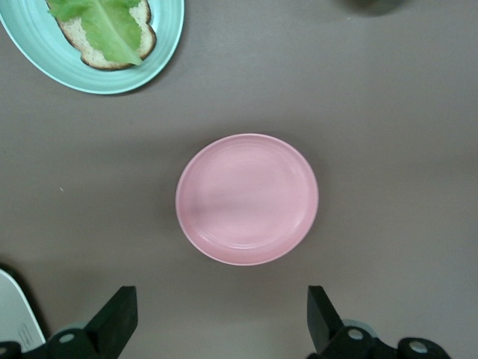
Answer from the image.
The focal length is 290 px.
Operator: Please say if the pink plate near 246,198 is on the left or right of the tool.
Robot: right
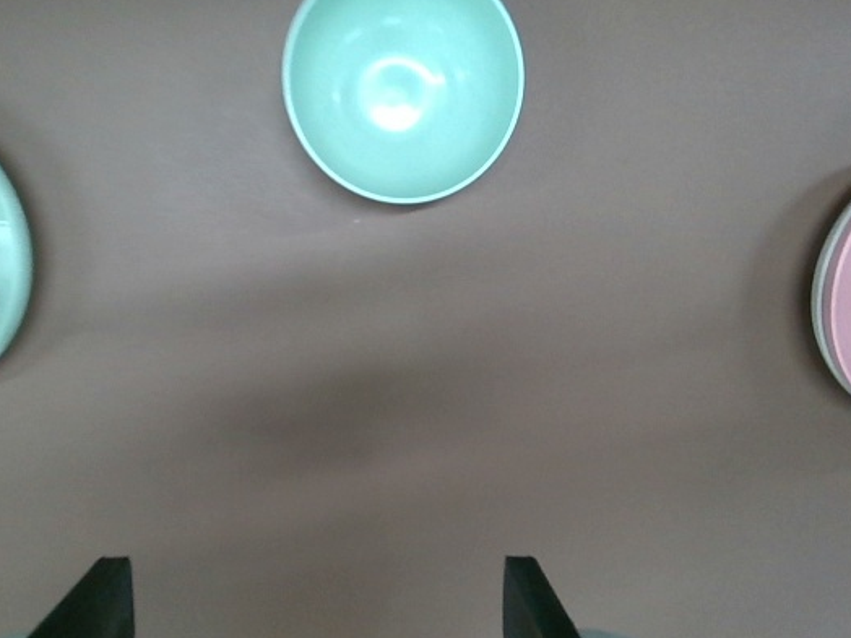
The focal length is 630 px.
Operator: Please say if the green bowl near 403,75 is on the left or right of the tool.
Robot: right
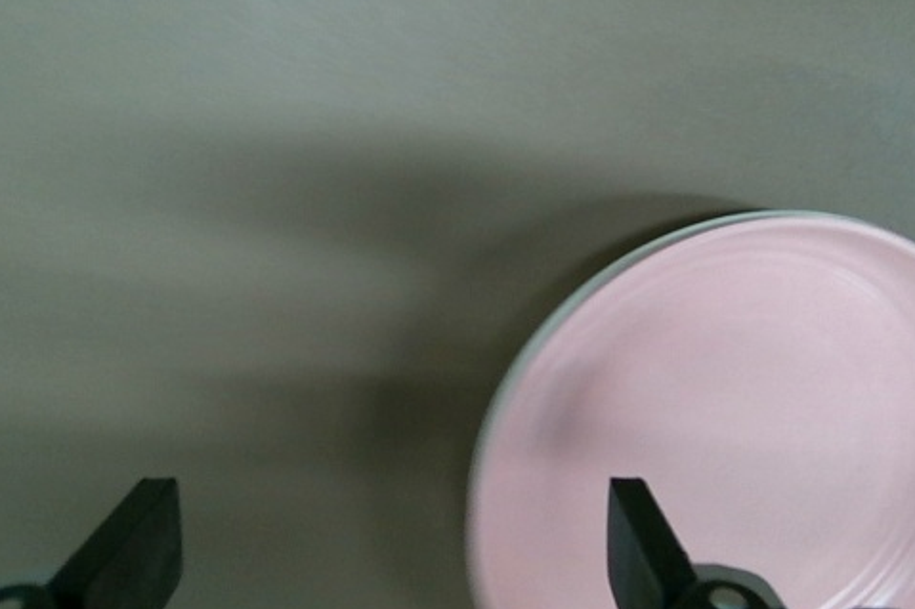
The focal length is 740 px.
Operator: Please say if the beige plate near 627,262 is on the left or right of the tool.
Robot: right
